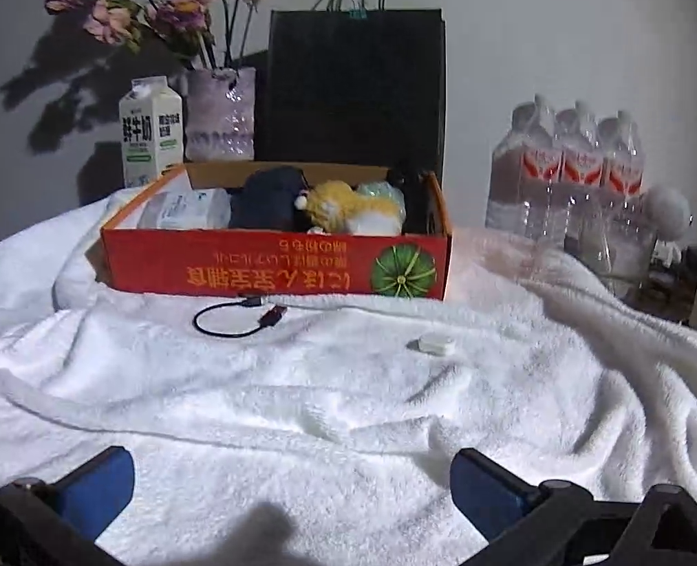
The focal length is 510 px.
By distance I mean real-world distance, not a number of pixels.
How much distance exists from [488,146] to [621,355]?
18.68 inches

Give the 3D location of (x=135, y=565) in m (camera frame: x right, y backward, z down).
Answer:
(-0.092, -0.187, 0.124)

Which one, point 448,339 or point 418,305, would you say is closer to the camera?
point 448,339

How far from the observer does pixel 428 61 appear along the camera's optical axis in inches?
24.58

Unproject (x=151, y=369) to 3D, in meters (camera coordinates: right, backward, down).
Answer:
(-0.138, -0.338, 0.060)

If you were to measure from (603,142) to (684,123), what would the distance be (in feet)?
0.49

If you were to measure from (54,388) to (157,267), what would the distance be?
18.4 centimetres

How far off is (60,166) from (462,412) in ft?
3.45

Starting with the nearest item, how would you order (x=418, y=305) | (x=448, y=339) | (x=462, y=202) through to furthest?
(x=448, y=339) < (x=418, y=305) < (x=462, y=202)

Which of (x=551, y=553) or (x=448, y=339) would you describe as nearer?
(x=551, y=553)

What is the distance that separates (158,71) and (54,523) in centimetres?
95.6

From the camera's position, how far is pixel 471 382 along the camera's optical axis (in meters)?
0.33

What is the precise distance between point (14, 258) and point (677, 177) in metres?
0.91

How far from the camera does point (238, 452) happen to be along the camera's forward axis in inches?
10.37

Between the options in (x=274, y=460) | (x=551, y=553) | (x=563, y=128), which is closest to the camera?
(x=551, y=553)

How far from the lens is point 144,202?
541 mm

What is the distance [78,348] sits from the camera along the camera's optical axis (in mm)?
336

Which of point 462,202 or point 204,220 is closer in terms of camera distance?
point 204,220

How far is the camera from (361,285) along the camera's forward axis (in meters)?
0.46

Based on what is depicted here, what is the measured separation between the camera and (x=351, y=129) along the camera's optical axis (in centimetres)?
69.1

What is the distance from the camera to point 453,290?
19.17 inches

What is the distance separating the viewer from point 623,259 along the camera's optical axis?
46.6 centimetres

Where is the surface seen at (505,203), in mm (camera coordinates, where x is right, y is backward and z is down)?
(246, -769, -127)
